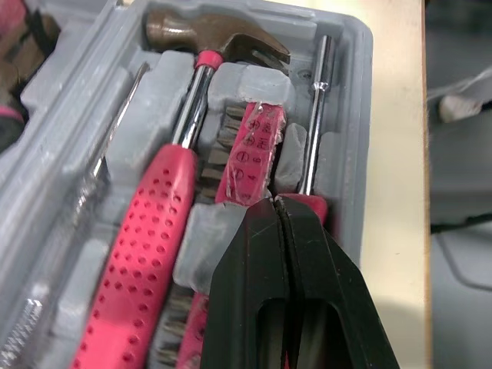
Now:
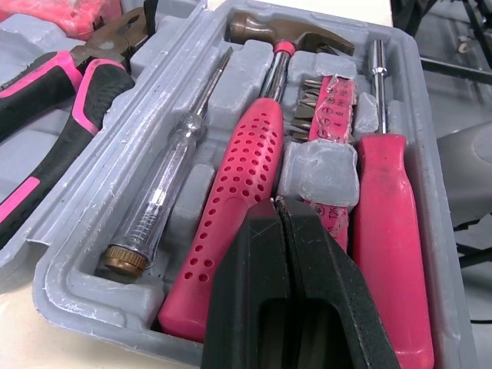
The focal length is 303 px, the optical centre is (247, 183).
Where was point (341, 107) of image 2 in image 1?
[261, 150]
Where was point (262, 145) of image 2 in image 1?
[158, 219]
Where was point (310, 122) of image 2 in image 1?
[221, 174]
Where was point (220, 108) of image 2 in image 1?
[117, 163]
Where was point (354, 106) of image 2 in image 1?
[278, 145]
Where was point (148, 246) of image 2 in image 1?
[26, 353]
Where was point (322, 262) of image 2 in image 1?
on the gripper
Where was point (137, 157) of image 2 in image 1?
[16, 245]
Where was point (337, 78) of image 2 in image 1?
[261, 106]
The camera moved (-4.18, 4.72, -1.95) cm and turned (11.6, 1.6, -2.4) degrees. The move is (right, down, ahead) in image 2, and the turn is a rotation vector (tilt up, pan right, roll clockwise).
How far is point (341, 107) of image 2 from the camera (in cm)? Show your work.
In image 1: (261, 150)
Lens distortion: small
Corrected for the turn = (261, 150) rotated by (-11.6, -1.6, 2.4) degrees = (253, 212)
Disparity in y = 212 - 107 = 105 px
Pixels from centre = 212 - 183 = 29 px
Depth = (focal length × move down - pixels from centre × move ahead) / disparity = (303 × 4.72 - 29 × (-1.95)) / 105 = (1430.16 - (-56.55)) / 105 = 1486.71 / 105 = 14.2 cm
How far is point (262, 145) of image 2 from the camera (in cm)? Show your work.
In image 1: (158, 219)
Lens distortion: small
Corrected for the turn = (158, 219) rotated by (-11.6, -1.6, 2.4) degrees = (142, 280)
Disparity in y = 280 - 145 = 135 px
Pixels from centre = 280 - 183 = 97 px
Depth = (focal length × move down - pixels from centre × move ahead) / disparity = (303 × 4.72 - 97 × (-1.95)) / 135 = (1430.16 - (-189.15)) / 135 = 1619.31 / 135 = 12.0 cm
